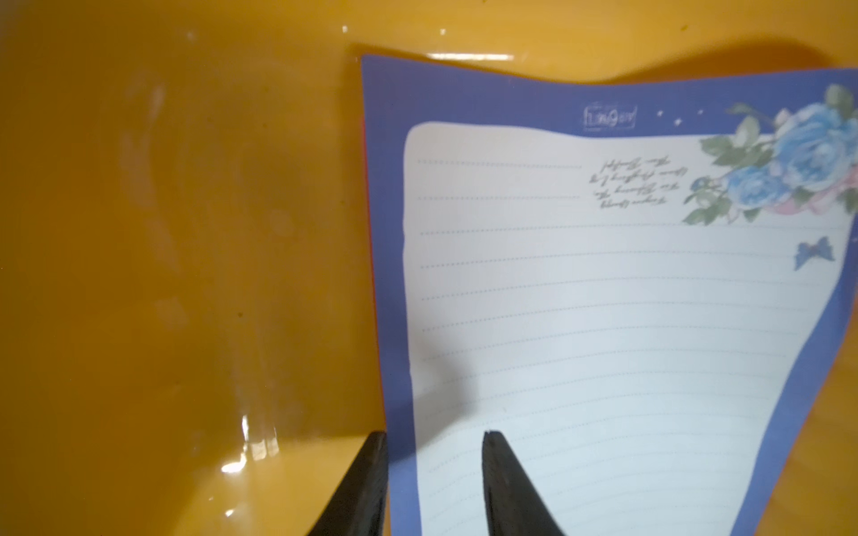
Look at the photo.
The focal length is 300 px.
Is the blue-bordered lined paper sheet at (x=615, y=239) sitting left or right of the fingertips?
The answer is right.
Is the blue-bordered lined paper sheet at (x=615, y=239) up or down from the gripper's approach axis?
Move the gripper up.
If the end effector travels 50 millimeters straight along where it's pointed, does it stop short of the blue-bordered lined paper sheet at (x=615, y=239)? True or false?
False.
